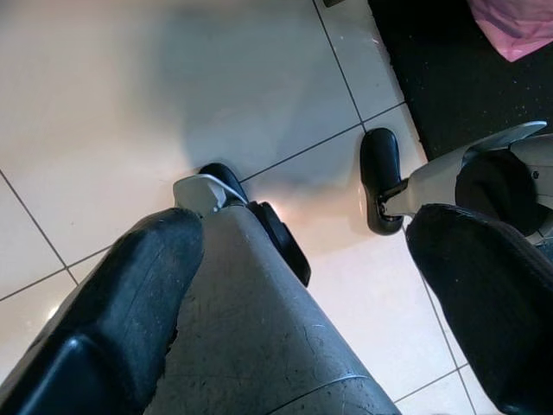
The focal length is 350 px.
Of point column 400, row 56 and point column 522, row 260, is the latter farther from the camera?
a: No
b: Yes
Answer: a
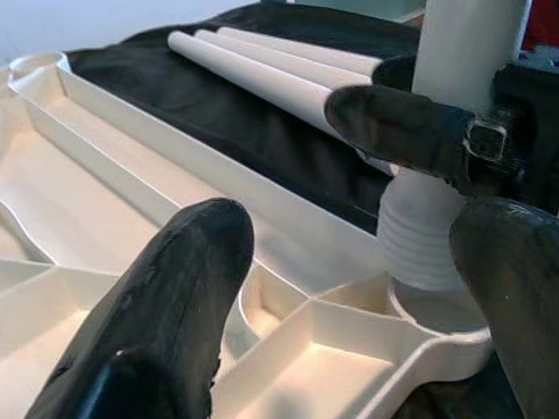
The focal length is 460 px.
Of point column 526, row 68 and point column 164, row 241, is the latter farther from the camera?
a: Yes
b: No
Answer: b
